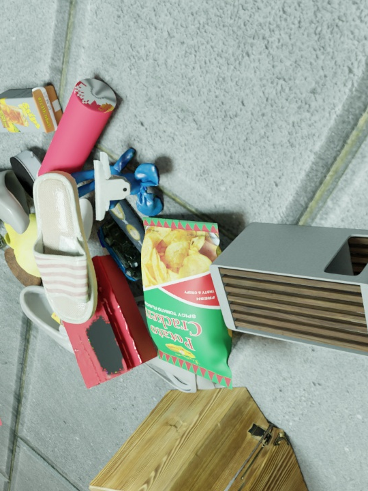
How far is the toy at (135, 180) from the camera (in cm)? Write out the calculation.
Endpoints: (72, 175), (162, 200)
True size: about 15.2 cm
Apparent size = sqrt((162 - 72)^2 + (200 - 175)^2) = 93 px
Focal length: about 630 px
Distance from the camera = focal length * true size / apparent size = 630 * 15.2 / 93 = 103.0 cm
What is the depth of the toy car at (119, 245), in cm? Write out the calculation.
Endpoints: (100, 224), (141, 277)
True size: about 11.9 cm
Apparent size = sqrt((141 - 100)^2 + (277 - 224)^2) = 67 px
Distance from the camera = focal length * true size / apparent size = 630 * 11.9 / 67 = 111.9 cm
